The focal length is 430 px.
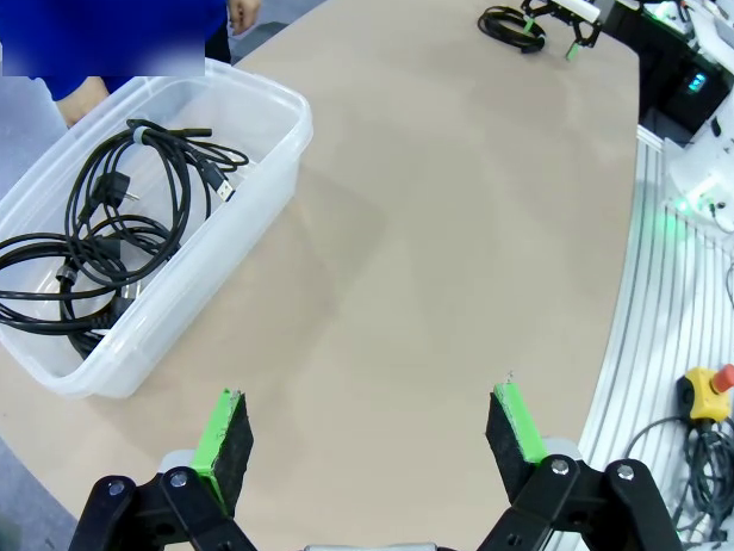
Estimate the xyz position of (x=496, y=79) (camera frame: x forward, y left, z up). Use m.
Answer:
(0.612, -0.202, 0.309)

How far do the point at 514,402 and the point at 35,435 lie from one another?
43.3 cm

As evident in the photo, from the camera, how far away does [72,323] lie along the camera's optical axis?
0.290 meters

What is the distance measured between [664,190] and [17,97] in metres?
2.974

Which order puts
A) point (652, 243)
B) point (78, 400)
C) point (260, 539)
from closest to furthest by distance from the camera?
1. point (260, 539)
2. point (78, 400)
3. point (652, 243)

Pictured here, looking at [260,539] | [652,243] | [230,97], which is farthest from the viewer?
[652,243]

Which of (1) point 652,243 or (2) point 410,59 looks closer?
(2) point 410,59

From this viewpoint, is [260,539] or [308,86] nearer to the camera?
[260,539]

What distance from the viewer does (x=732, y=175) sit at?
64.0 cm

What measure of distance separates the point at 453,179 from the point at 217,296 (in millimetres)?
298

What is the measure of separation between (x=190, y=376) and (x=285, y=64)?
45.5 centimetres

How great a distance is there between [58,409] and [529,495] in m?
0.424

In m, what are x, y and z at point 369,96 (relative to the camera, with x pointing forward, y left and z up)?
(0.555, -0.004, 0.244)

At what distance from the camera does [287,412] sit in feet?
1.182

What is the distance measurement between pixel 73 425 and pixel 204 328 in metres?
0.166

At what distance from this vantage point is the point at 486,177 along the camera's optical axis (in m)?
0.508

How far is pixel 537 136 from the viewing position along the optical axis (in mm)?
557

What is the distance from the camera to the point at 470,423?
0.370 metres

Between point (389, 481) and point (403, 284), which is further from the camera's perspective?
point (403, 284)

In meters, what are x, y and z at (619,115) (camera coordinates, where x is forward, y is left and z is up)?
(0.622, -0.433, 0.279)

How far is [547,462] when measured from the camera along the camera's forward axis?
0.094 m

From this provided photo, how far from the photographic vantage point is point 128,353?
27.1 centimetres

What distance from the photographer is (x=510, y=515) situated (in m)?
0.077
